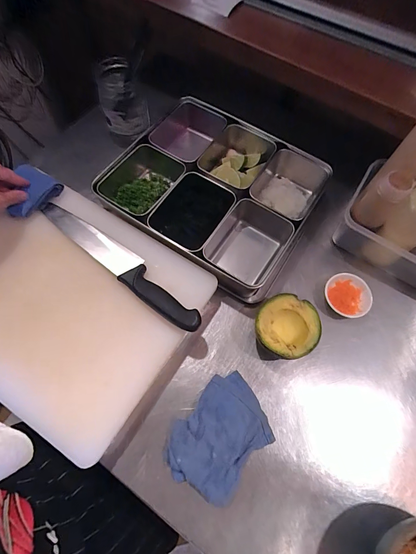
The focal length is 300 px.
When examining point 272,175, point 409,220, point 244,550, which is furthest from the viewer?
point 272,175

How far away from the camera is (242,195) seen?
0.51 meters

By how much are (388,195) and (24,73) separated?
1.01m

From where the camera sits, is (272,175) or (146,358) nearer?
(146,358)

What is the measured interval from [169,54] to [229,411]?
2.369ft

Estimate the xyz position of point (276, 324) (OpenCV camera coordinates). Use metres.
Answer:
(0.103, 0.072, 0.445)

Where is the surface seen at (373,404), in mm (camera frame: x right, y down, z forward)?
(243, 187, 434)

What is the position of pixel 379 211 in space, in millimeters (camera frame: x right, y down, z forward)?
(255, -97, 439)

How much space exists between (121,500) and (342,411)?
37.9 centimetres

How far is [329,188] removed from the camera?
666 mm

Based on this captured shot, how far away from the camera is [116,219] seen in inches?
19.27

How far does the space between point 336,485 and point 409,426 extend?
0.14 m

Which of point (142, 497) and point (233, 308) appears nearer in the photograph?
point (142, 497)

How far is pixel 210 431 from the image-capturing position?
0.39m

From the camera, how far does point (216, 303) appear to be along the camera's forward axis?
48.7cm

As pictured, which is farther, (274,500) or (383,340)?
(383,340)

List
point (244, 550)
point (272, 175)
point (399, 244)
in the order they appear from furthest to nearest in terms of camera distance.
1. point (272, 175)
2. point (399, 244)
3. point (244, 550)

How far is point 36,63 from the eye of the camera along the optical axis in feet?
2.70

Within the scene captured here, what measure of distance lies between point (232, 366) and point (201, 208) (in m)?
0.27

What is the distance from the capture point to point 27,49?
0.79 m

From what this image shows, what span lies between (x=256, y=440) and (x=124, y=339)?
225 mm

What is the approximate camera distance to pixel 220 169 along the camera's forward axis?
1.776 feet

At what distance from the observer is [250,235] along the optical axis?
21.06 inches
